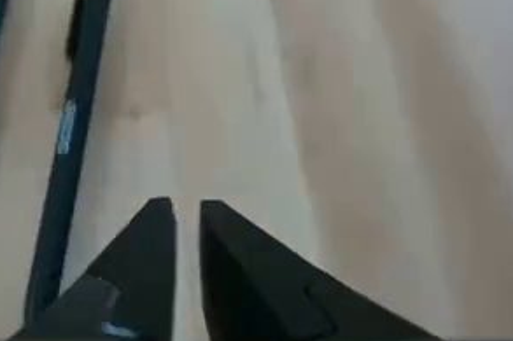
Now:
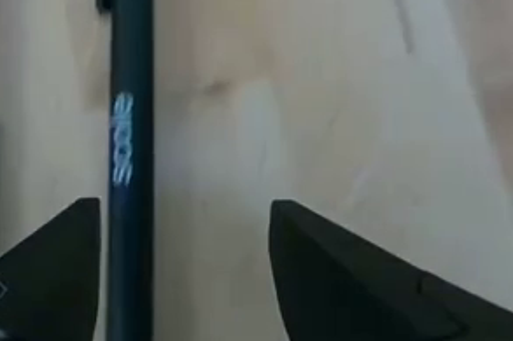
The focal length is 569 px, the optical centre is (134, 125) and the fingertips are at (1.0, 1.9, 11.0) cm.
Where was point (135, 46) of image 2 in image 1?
[84, 82]
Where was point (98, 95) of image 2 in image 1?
[57, 105]
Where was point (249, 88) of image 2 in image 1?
[152, 117]
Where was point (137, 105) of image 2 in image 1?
[79, 112]
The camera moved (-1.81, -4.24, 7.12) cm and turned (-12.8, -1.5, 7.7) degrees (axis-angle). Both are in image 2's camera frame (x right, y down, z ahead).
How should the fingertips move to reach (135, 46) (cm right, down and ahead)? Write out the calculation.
Same point in image 1: (84, 82)
Lens distortion: small
Corrected for the turn = (84, 82) rotated by (12.8, 1.5, -7.7) degrees = (83, -43)
Parallax in y = -43 - 46 = -89 px
Pixels from centre = -43 - 125 = -168 px
Depth = (focal length × move down - pixels from centre × move ahead) / parallax = (569 × (-4.24) - (-168) × 7.12) / (-89) = (-2412.56 - (-1196.16)) / (-89) = -1216.4 / (-89) = 13.7 cm
Right of the camera = (x - centre x) × depth / focal length = (135 - 134) × 13.7 / 569 = 0.0 cm
Down from the camera = (y - centre y) × depth / focal length = (46 - 125) × 13.7 / 569 = -1.9 cm
From the fingertips = (right, down, depth) - fingertips = (0.0, -1.9, 13.7) - (1.0, 1.9, 11.0) = (-1.0, -3.8, 2.7) cm
Would closing now pinch that exact spot? no
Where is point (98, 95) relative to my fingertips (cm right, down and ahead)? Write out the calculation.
Same point in image 1: (57, 105)
Lens distortion: small
Corrected for the turn = (57, 105) rotated by (12.8, 1.5, -7.7) degrees = (59, -15)
Parallax in y = -15 - 95 = -110 px
Pixels from centre = -15 - 125 = -140 px
Depth = (focal length × move down - pixels from centre × move ahead) / parallax = (569 × (-4.24) - (-140) × 7.12) / (-110) = (-2412.56 - (-996.8)) / (-110) = -1415.76 / (-110) = 12.9 cm
Right of the camera = (x - centre x) × depth / focal length = (98 - 134) × 12.9 / 569 = -0.8 cm
Down from the camera = (y - centre y) × depth / focal length = (95 - 125) × 12.9 / 569 = -0.7 cm
From the fingertips = (right, down, depth) - fingertips = (-0.8, -0.7, 12.9) - (1.0, 1.9, 11.0) = (-1.8, -2.6, 1.9) cm
Would closing now pinch that exact spot? no
